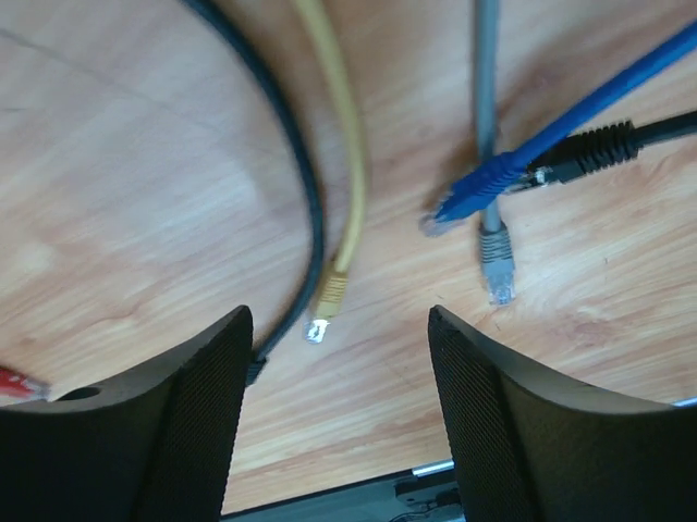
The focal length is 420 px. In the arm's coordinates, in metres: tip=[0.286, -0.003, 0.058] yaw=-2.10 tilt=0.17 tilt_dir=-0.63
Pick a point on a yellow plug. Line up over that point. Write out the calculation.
Yellow plug: at (330, 291)
Going straight down, the gripper lands at: (339, 250)
Error right in the picture ~ -0.004 m
Error up in the picture ~ -0.022 m
Picture right, in the arm's axes = (cos(yaw), sin(yaw)) = (cos(-2.10), sin(-2.10)) = (-0.505, -0.863)
Picture up, in the arm's axes = (-sin(yaw), cos(yaw)) = (0.863, -0.505)
Move = error right * picture right + error up * picture up = -0.004 * (-0.505, -0.863) + (-0.022) * (0.863, -0.505) = (-0.017, 0.015) m
Target = tip + move = (0.286, -0.003) + (-0.017, 0.015) = (0.269, 0.012) m
Length of the move = sqrt((-0.017)**2 + 0.015**2) = 0.023 m
Lined up before moving (within 0.02 m)? 0.023 >= 0.02, so no
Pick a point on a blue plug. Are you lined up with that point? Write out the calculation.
Blue plug: at (479, 190)
Going straight down, the gripper lands at: (339, 250)
Error right in the picture ~ 0.047 m
Error up in the picture ~ 0.038 m
Picture right, in the arm's axes = (cos(yaw), sin(yaw)) = (cos(-2.10), sin(-2.10)) = (-0.505, -0.863)
Picture up, in the arm's axes = (-sin(yaw), cos(yaw)) = (0.863, -0.505)
Move = error right * picture right + error up * picture up = 0.047 * (-0.505, -0.863) + 0.038 * (0.863, -0.505) = (0.009, -0.060) m
Target = tip + move = (0.286, -0.003) + (0.009, -0.060) = (0.295, -0.063) m
Length of the move = sqrt(0.009**2 + (-0.060)**2) = 0.061 m
Lined up (within 0.02 m)? 0.061 >= 0.02, so no
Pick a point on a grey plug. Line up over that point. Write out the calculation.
Grey plug: at (498, 256)
Going straight down, the gripper lands at: (339, 250)
Error right in the picture ~ 0.066 m
Error up in the picture ~ -0.001 m
Picture right, in the arm's axes = (cos(yaw), sin(yaw)) = (cos(-2.10), sin(-2.10)) = (-0.505, -0.863)
Picture up, in the arm's axes = (-sin(yaw), cos(yaw)) = (0.863, -0.505)
Move = error right * picture right + error up * picture up = 0.066 * (-0.505, -0.863) + (-0.001) * (0.863, -0.505) = (-0.034, -0.056) m
Target = tip + move = (0.286, -0.003) + (-0.034, -0.056) = (0.252, -0.059) m
Length of the move = sqrt((-0.034)**2 + (-0.056)**2) = 0.066 m
Lined up before moving (within 0.02 m)? 0.066 >= 0.02, so no
